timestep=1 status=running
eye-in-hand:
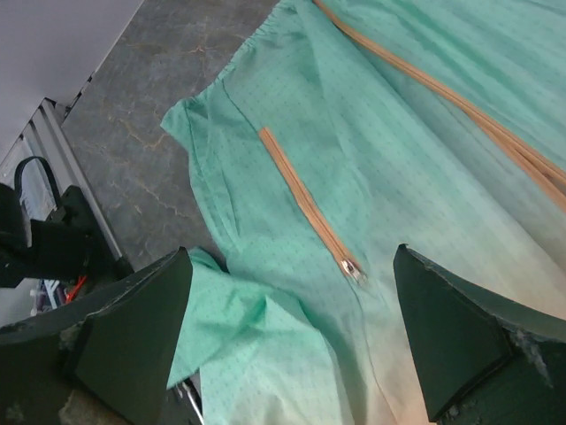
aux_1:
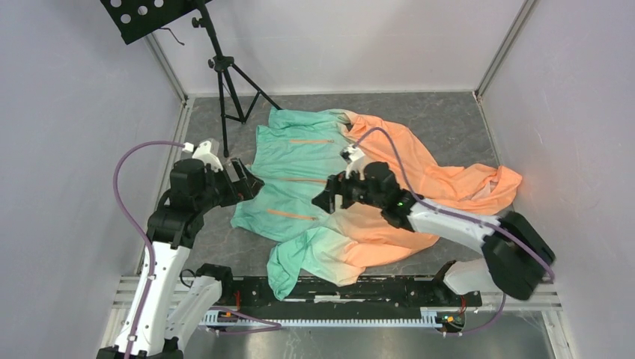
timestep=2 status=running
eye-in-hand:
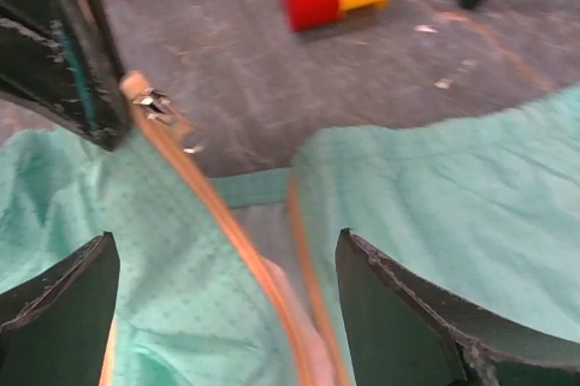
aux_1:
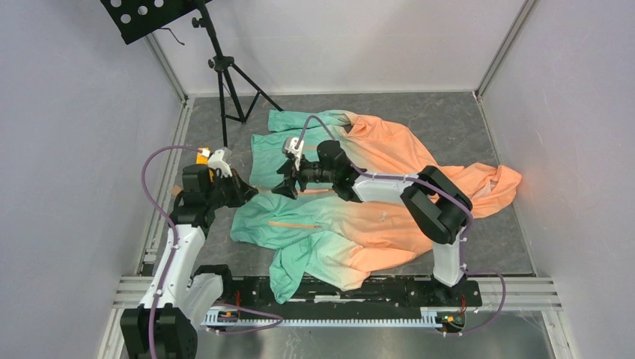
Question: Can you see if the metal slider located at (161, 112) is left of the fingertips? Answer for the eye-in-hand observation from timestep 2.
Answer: Yep

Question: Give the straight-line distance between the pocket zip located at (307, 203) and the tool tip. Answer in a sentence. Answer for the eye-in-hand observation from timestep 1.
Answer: It measures 6.0 inches.

